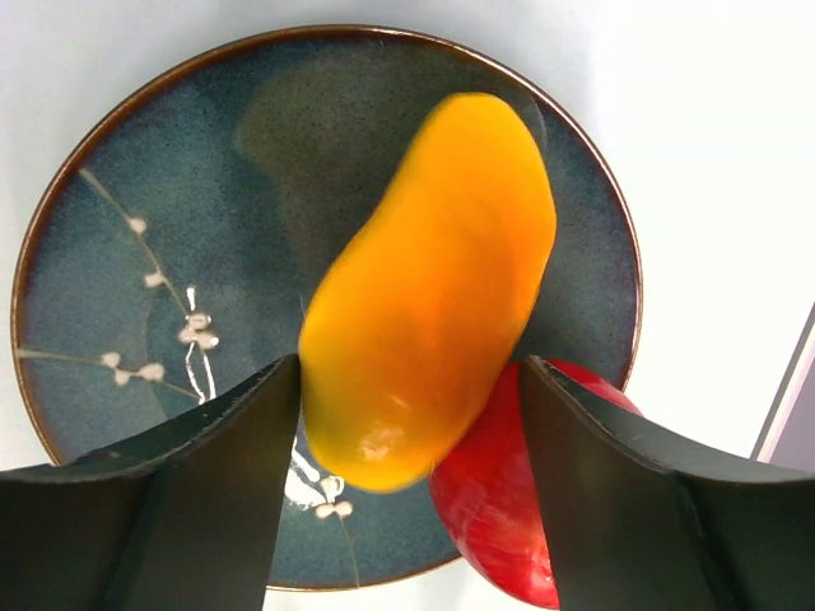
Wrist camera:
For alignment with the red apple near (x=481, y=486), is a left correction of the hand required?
no
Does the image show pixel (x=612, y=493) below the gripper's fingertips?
yes
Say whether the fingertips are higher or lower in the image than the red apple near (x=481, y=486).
higher
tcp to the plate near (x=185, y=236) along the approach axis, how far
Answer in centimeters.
3.9 cm
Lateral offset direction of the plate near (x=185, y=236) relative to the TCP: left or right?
left
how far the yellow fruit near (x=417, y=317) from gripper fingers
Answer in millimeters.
24 mm
